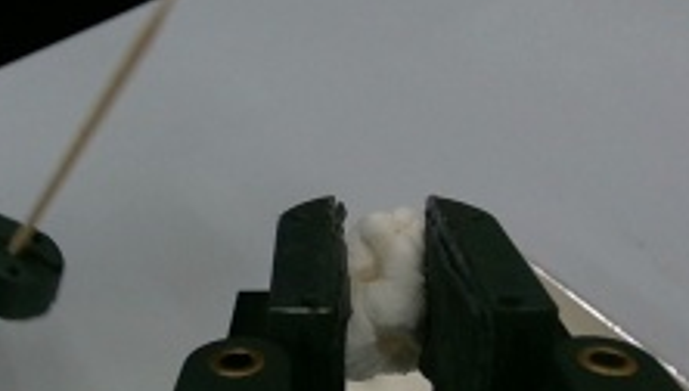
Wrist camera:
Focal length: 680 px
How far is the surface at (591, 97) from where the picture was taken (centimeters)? I'd estimate 34.2 centimeters.
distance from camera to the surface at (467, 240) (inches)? It's roughly 3.5 inches from the lens.
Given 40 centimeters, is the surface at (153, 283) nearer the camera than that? yes
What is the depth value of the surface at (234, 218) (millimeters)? Close to 319 millimeters.
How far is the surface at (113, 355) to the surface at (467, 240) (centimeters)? Close to 22.1 centimeters.
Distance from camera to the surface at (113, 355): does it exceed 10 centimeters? yes
